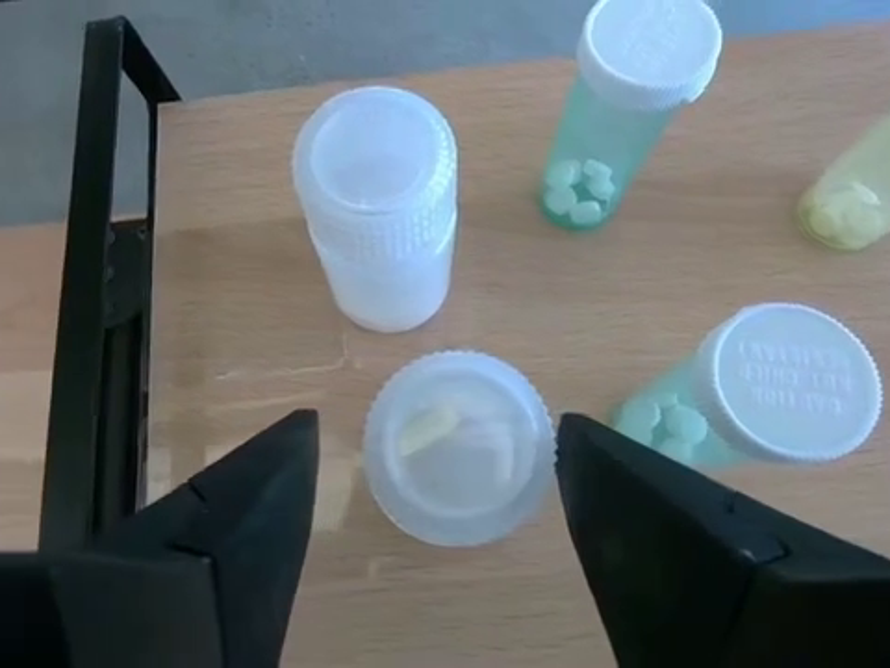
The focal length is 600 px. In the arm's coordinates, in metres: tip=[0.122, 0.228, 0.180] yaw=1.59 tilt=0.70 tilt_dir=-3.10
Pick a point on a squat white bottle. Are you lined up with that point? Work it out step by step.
Squat white bottle: at (377, 201)
Going straight down, the gripper lands at: (440, 444)
Error right in the picture ≈ -0.011 m
Error up in the picture ≈ 0.041 m
Picture right, in the arm's axes = (cos(yaw), sin(yaw)) = (cos(1.59), sin(1.59)) = (-0.019, 1.000)
Picture up, in the arm's axes = (-sin(yaw), cos(yaw)) = (-1.000, -0.019)
Move = error right · picture right + error up · picture up = -0.011 · (-0.019, 1.000) + 0.041 · (-1.000, -0.019) = (-0.041, -0.012) m
New position = tip + move = (0.122, 0.228) + (-0.041, -0.012) = (0.081, 0.216) m
Length of the move = √((-0.041)² + (-0.012)²) = 0.043 m
Lined up (within 0.02 m)? 0.043 ≥ 0.02, so no
